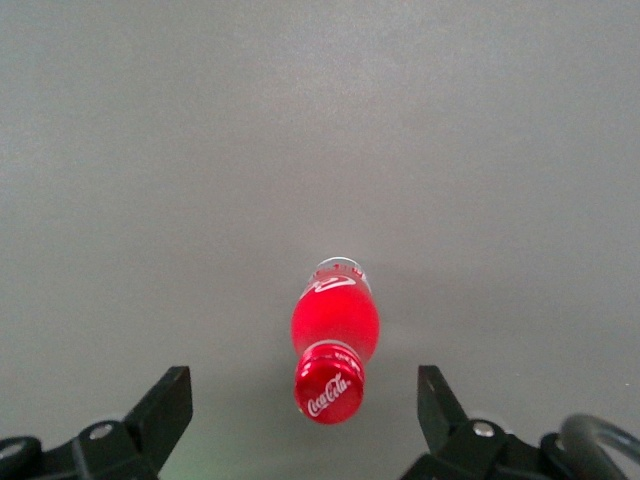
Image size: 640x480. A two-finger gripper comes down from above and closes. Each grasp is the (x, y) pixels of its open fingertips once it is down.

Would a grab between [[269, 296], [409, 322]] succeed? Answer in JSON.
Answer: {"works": false, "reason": "slips"}

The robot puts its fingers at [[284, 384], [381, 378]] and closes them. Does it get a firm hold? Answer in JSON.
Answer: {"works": true}

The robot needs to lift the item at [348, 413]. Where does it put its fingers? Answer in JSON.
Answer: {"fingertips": [[273, 357], [384, 361]]}

